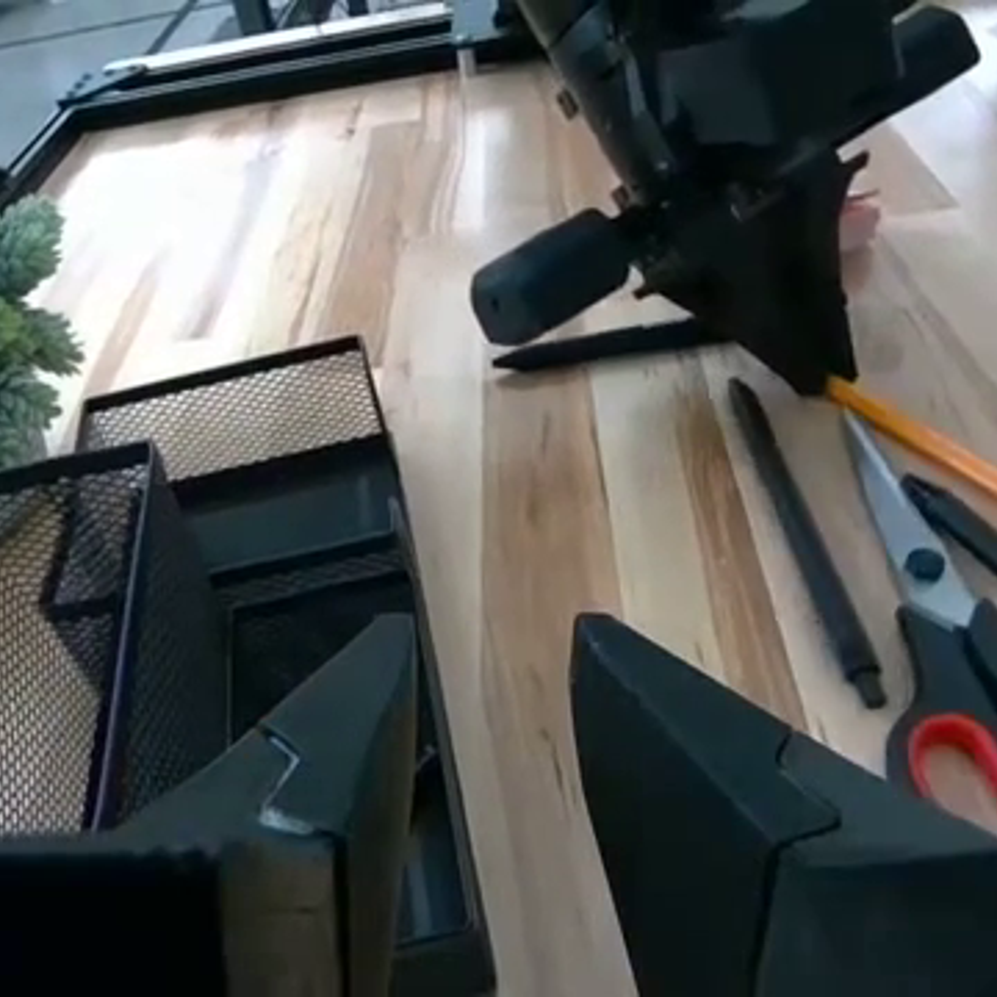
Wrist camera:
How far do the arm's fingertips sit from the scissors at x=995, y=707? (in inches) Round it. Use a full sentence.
The scissors at x=995, y=707 are located 7 inches from the end effector's fingertips.
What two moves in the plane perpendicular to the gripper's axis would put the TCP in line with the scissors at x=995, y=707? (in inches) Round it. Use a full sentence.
The sideways and vertical offset from the gripper's axis to the scissors at x=995, y=707 is 5 inches to the right and 3 inches down.
